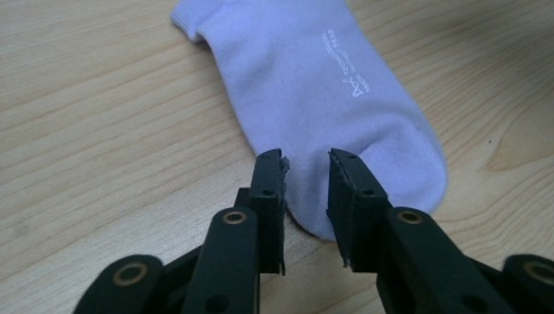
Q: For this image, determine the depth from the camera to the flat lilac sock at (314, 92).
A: Estimated at 0.122 m.
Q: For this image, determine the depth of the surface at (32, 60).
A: Estimated at 0.142 m.
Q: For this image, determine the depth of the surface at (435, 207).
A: Estimated at 0.104 m.
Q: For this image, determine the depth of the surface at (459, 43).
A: Estimated at 0.156 m.
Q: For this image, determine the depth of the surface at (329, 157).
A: Estimated at 0.096 m.
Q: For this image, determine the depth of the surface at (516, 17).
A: Estimated at 0.165 m.
